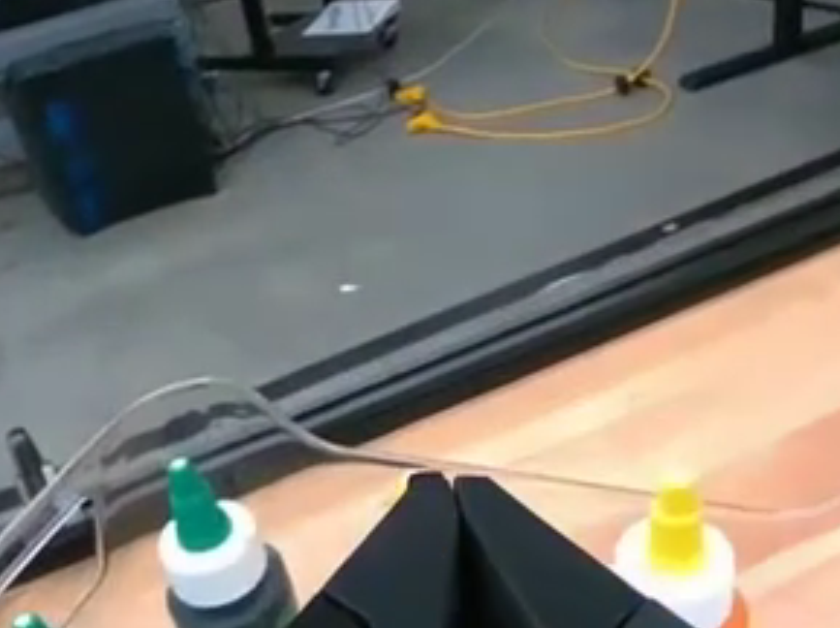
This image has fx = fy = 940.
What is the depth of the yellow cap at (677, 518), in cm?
22.2
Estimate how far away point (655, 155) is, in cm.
249.5
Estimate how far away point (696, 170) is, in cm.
239.2
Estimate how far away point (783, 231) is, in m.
0.49
